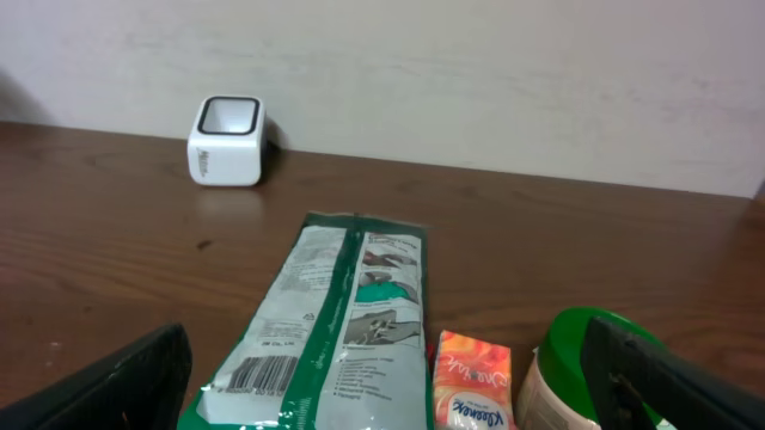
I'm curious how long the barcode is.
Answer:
~0.037 meters
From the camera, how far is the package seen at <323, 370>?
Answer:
~0.235 meters
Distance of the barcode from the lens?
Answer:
~0.231 meters
